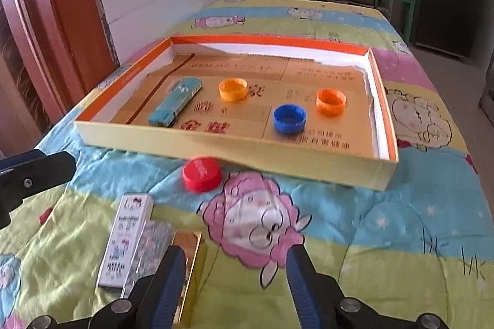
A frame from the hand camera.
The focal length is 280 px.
Looking at this photo, is the blue bottle cap located at (x=290, y=117) or the red cap located at (x=201, y=172) farther from where the picture was taken?
Answer:
the blue bottle cap
how far is it the cartoon-print cloth located at (x=411, y=248) to the blue bottle cap located at (x=290, y=117)
Answer:
0.162 m
I'm curious how wide the blue bottle cap located at (x=290, y=117) is.
Answer:
0.031 m
For my lab report, what is the width of the red cap located at (x=201, y=172)?
Answer:
0.030 m
